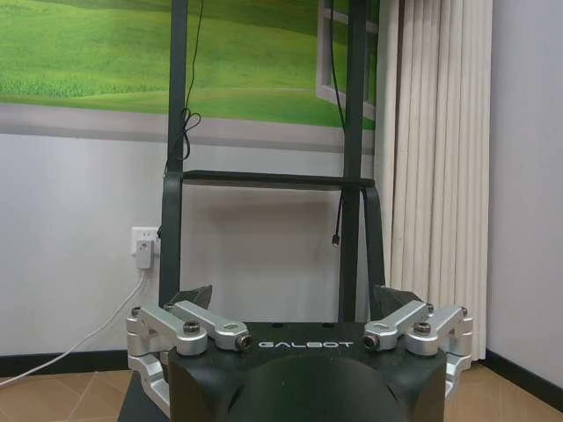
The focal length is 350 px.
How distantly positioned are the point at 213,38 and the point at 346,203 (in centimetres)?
64.8

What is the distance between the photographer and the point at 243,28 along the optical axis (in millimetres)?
1065

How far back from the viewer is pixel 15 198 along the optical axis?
95.6 cm

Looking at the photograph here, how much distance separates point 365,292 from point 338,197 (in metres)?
0.319

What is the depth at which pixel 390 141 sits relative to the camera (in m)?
1.039

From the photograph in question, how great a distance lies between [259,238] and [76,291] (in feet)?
1.828

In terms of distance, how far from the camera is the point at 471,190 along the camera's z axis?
1.087 m

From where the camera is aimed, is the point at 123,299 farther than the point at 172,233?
Yes

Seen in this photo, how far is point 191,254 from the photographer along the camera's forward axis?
41.97 inches

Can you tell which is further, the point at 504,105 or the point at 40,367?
the point at 504,105

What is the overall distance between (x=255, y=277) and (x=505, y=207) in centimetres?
81.9

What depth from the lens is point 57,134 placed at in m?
0.972

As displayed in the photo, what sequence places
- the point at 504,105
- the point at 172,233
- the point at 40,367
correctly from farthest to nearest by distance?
the point at 504,105
the point at 40,367
the point at 172,233

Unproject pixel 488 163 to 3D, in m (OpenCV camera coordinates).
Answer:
(0.675, -0.160, 1.096)

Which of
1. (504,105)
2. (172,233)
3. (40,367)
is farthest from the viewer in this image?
(504,105)

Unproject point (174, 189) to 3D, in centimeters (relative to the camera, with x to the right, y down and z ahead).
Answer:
(-24.0, -5.7, 80.1)

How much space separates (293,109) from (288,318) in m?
0.685

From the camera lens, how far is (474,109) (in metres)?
1.080

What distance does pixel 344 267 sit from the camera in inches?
41.37

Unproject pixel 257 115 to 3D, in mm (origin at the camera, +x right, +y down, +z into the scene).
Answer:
(-65, -310, 1086)

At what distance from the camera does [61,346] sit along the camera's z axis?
39.17 inches

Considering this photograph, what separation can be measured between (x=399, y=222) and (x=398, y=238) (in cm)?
4.8

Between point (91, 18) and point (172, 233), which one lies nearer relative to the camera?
point (172, 233)
